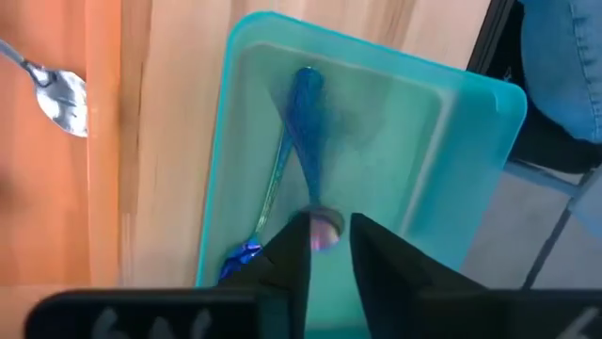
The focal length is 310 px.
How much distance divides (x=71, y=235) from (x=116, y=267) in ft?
0.126

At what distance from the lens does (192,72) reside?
0.194 metres

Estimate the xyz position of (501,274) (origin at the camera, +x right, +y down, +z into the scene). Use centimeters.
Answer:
(102.2, 52.6, 155.6)

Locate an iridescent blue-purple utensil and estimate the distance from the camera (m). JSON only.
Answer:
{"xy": [308, 132], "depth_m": 0.228}

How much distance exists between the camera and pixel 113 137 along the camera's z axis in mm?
194

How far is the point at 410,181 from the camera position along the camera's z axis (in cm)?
26.7

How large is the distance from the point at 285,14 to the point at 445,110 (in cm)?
15.0

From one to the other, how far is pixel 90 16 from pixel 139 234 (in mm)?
143

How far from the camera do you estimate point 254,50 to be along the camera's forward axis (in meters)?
0.199

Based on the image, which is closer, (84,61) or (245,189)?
(84,61)

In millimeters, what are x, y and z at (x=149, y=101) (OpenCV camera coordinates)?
(-98, -45, 193)

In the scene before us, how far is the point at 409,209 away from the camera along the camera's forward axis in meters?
0.276

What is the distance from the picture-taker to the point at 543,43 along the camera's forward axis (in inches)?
9.58

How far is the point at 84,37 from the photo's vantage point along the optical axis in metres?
0.172

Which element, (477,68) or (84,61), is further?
(477,68)

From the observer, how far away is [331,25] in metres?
0.206

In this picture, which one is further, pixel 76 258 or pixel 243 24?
pixel 76 258

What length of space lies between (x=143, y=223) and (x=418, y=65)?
9.21 inches
